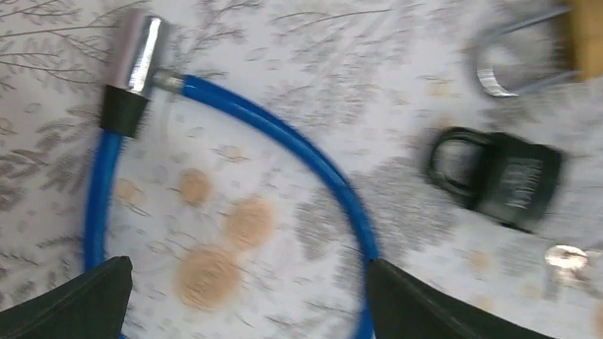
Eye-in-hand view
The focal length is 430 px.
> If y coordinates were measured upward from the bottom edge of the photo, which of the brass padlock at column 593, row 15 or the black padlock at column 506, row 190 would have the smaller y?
the black padlock
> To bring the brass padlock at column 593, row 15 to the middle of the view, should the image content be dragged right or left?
left
